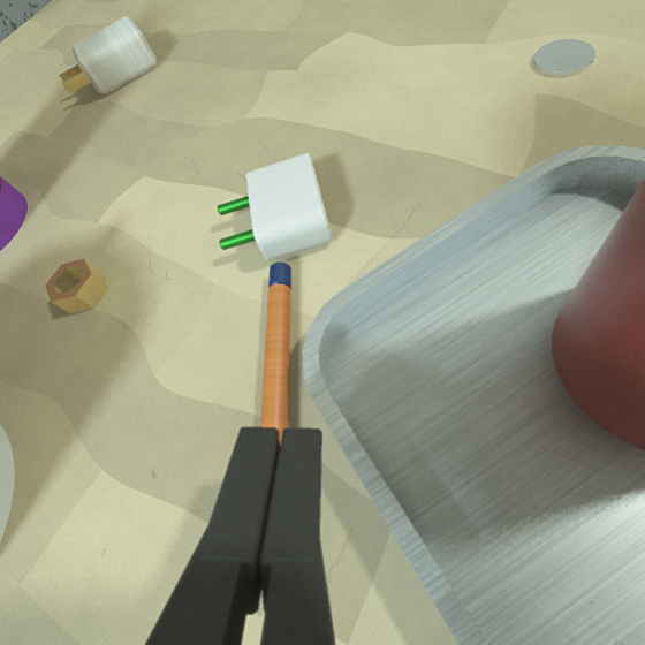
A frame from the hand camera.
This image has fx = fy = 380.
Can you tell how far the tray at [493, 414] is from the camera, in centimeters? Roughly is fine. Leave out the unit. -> 11
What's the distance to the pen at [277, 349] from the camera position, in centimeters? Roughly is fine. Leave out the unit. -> 12
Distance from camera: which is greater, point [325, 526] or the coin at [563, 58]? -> coin at [563, 58]
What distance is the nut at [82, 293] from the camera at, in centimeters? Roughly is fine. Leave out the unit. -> 16
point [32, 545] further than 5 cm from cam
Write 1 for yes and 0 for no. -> 1
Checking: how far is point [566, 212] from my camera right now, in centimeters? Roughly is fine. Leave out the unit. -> 13
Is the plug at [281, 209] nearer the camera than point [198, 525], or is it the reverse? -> point [198, 525]
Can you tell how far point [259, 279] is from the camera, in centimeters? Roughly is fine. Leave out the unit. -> 15
